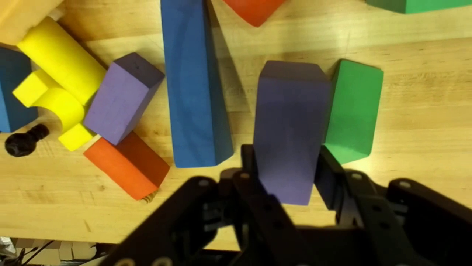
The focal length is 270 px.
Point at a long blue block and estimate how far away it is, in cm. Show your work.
Position in the image: (190, 92)
Edges: (167, 85), (220, 80)
Apparent size = sqrt((220 - 167)**2 + (85 - 80)**2) = 53 px
True size ~ 4.6 cm
Distance = focal length * true size / apparent size = 270 * 4.6 / 53 = 23.4 cm
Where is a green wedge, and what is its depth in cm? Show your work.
Position in the image: (354, 110)
Edges: (344, 163), (360, 63)
Apparent size = sqrt((360 - 344)**2 + (163 - 63)**2) = 101 px
True size ~ 8.4 cm
Distance = focal length * true size / apparent size = 270 * 8.4 / 101 = 22.5 cm
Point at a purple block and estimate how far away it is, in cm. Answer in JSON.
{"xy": [291, 122], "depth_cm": 14.2}
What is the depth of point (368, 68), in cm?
22.2
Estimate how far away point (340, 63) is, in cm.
22.3
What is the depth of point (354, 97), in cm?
21.4
